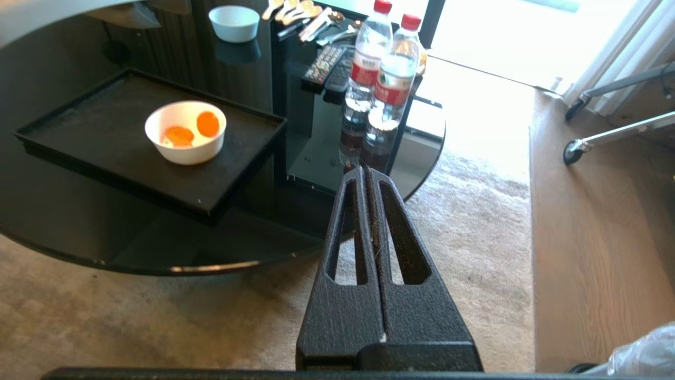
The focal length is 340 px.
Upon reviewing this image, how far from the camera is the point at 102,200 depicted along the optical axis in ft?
1.569

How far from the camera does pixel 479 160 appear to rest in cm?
132.0

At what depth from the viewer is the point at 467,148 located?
53.56 inches

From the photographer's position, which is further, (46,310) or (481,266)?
(481,266)

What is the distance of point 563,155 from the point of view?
1379 millimetres

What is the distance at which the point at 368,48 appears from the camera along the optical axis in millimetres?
615

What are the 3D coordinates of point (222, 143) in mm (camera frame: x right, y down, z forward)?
(-200, -80, 580)

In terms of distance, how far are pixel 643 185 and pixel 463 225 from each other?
0.867m

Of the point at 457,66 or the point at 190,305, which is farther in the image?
the point at 457,66

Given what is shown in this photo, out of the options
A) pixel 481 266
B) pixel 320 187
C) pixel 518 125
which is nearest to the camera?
pixel 320 187

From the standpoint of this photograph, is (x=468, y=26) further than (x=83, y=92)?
Yes

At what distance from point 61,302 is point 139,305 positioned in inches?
6.86

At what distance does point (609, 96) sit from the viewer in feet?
5.199

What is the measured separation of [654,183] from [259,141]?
1.613 m

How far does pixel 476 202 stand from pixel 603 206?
51.1 cm

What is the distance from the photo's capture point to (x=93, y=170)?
51.1 centimetres

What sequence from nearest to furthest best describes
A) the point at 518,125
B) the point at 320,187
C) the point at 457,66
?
the point at 320,187, the point at 518,125, the point at 457,66

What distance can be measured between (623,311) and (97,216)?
1.308 metres

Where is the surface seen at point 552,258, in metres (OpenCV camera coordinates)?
(0.670, 0.212, 1.065)

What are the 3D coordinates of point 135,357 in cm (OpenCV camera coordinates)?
(-44.5, 36.0, 73.1)

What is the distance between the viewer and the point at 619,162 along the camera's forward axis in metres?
1.437

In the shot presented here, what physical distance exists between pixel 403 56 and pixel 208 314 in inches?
28.07

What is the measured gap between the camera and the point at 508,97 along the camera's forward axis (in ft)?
5.438
